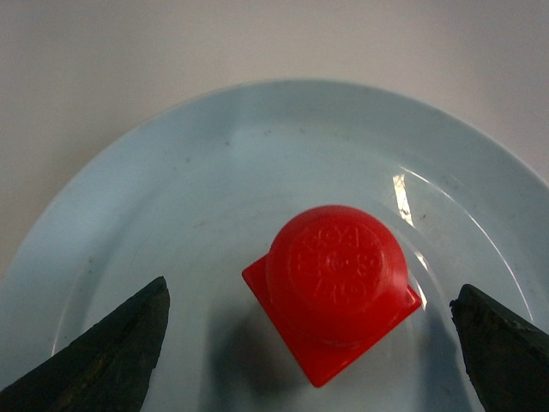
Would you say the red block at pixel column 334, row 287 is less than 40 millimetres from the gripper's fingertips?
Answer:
yes
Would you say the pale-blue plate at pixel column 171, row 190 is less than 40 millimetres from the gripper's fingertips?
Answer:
no
